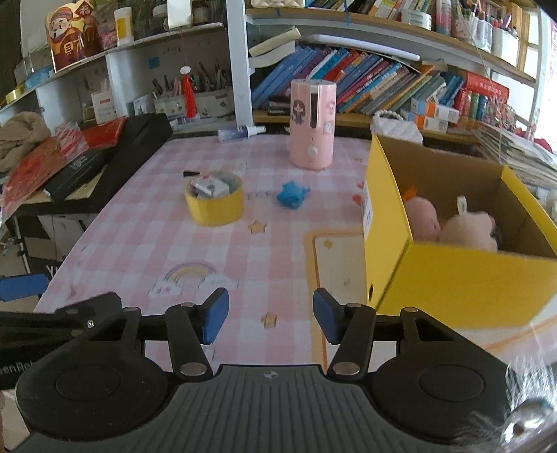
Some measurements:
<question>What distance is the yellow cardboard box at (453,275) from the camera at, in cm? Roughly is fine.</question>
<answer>16 cm</answer>
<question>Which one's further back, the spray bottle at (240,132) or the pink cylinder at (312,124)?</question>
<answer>the spray bottle</answer>
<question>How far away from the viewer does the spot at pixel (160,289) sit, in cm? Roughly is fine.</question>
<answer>28 cm</answer>
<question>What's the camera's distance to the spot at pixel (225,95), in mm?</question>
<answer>720 mm</answer>
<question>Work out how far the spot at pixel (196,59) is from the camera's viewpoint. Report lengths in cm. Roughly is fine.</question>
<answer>74 cm</answer>
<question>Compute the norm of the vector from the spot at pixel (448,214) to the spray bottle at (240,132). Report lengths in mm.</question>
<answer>480 mm</answer>
